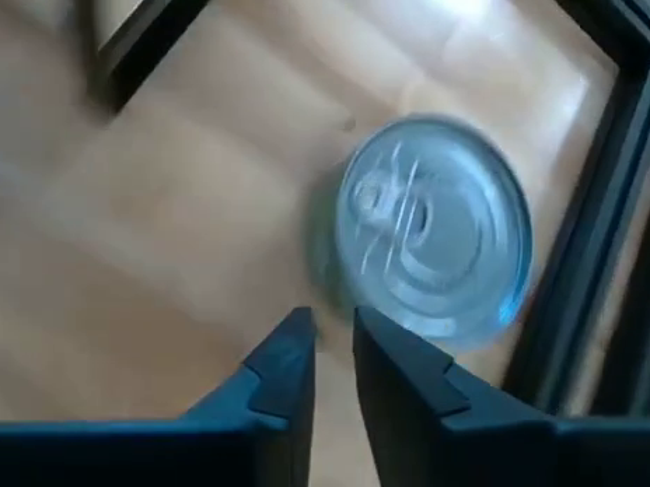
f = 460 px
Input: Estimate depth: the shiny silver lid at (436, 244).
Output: ~165 mm
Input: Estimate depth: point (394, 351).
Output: ~80 mm
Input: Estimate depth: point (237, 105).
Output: ~175 mm
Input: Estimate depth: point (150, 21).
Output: ~163 mm
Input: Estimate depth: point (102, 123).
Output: ~154 mm
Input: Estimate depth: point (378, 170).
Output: ~161 mm
